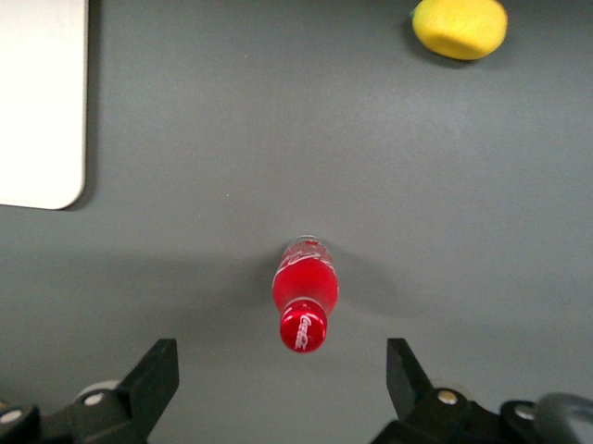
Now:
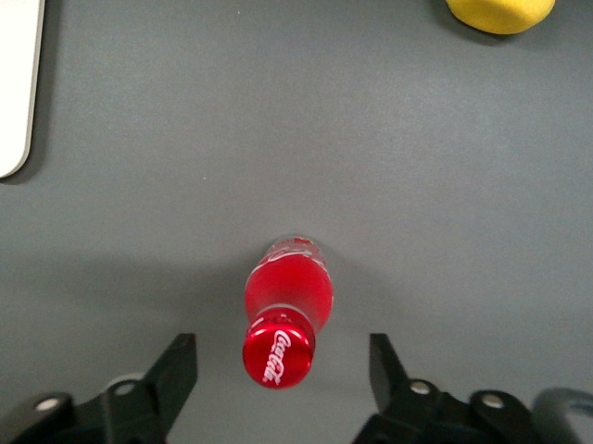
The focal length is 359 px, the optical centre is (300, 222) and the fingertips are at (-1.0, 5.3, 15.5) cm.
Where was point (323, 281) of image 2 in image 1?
[330, 277]
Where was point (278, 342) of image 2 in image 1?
[303, 323]
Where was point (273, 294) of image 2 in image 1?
[296, 290]
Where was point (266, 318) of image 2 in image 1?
[293, 307]
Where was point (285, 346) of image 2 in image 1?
[308, 325]
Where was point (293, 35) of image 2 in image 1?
[291, 71]
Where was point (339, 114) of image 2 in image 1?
[335, 134]
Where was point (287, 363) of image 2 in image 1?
[309, 336]
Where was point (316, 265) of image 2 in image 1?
[324, 264]
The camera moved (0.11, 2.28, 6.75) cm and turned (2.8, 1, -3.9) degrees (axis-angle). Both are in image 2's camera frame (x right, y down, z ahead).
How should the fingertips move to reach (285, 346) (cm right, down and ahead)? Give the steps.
Same point in image 1: (308, 325)
Lens distortion: small
Without the rotation = (308, 325) rotated by (-2.8, -1, 3.9) degrees = (294, 344)
Parallax in x = 294 - 285 = 9 px, too small to triangulate
Depth ~ 14.8 cm
Right of the camera = (x - centre x) * depth / focal length = (285 - 300) * 14.8 / 359 = -0.6 cm
Down from the camera = (y - centre y) * depth / focal length = (346 - 222) * 14.8 / 359 = 5.1 cm
From the fingertips = (right, down, depth) - fingertips = (-0.6, 5.1, 14.8) - (-1.0, 5.3, 15.5) = (0.4, -0.2, -0.7) cm
Is that point where the fingertips would close? yes
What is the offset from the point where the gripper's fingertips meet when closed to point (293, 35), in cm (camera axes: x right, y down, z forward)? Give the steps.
Same point in image 1: (291, 71)
Lens distortion: small
Without the rotation = (291, 71) rotated by (-2.8, -1, 3.9) degrees = (294, 91)
Parallax in y = 91 - 35 = 56 px
Pixels from centre = 91 - 222 = -131 px
Depth = (focal length * move down - pixels from centre * move ahead) / parallax = (359 * 2.28 - (-131) * 6.75) / 56 = (818.52 - (-884.25)) / 56 = 1702.77 / 56 = 30.4 cm
Right of the camera ~ -0.6 cm
Down from the camera ~ -16.1 cm
From the fingertips = (right, down, depth) - fingertips = (-0.6, -16.1, 30.4) - (-1.0, 5.3, 15.5) = (0.4, -21.4, 14.9) cm
Is that point where the fingertips would close? no
